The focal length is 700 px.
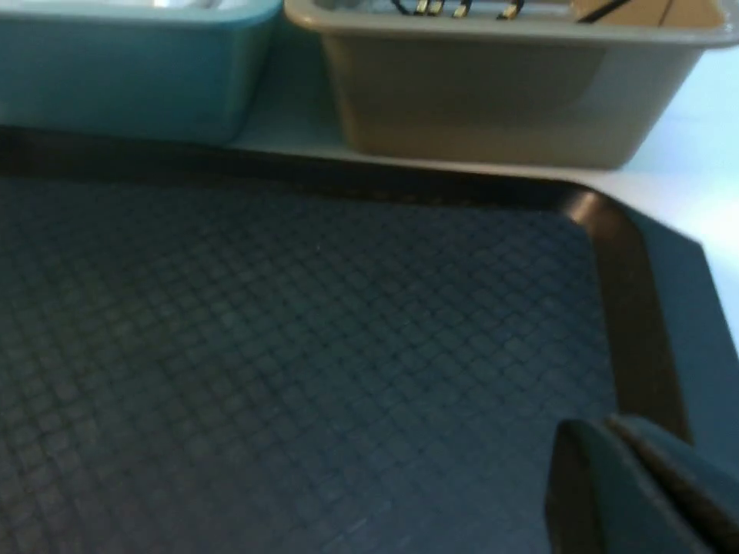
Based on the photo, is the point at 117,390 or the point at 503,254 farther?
the point at 503,254

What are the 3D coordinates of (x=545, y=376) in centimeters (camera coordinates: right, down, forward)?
(7.5, 4.2, 29.9)

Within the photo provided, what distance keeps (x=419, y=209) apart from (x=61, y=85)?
210 mm

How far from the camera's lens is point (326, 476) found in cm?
25.9

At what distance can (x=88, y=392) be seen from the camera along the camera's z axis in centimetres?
28.5

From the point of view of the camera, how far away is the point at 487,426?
279 mm

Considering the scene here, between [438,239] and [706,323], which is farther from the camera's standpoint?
[438,239]

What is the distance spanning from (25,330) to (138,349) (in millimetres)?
54

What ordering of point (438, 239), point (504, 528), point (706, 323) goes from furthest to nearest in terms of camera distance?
point (438, 239)
point (706, 323)
point (504, 528)

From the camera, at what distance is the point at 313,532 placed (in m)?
0.242

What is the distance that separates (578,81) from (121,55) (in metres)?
0.234

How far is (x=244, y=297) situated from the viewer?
1.085ft

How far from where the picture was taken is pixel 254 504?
24.9cm

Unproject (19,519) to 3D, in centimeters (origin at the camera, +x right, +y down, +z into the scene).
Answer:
(-12.3, 8.6, 24.2)

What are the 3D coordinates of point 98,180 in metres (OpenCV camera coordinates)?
(-0.156, -0.056, 0.400)

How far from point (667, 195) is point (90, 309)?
0.316 m

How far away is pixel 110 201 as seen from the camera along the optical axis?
38.5 cm

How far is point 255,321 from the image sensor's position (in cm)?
31.9

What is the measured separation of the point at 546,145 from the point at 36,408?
0.289 metres

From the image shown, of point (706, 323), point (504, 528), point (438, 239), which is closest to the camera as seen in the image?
point (504, 528)

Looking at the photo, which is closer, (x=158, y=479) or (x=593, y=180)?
(x=158, y=479)

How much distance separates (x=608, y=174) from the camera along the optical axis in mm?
417

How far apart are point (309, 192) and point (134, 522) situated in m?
0.210
